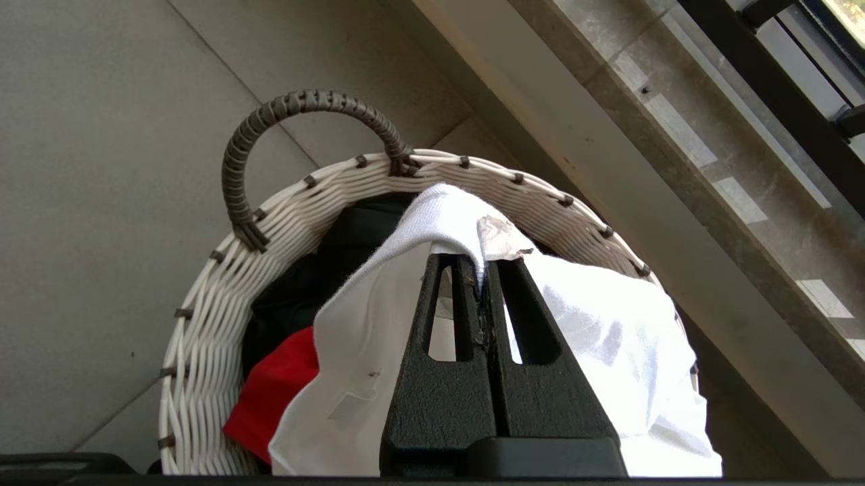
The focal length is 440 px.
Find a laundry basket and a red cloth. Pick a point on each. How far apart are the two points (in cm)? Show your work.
Laundry basket: pixel (280, 230), depth ≈ 31.6 cm
Red cloth: pixel (284, 372), depth ≈ 28.8 cm
Difference in the image plane ≈ 9.4 cm
Depth difference = 31.6 - 28.8 = 2.8 cm
Straight-line distance = sqrt(difference in the image plane^2 + depth difference^2) = sqrt(9.4^2 + 2.8^2) = 9.8 cm
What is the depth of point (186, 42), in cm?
62.7
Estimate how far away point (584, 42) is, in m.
0.424
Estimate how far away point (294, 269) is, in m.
0.354
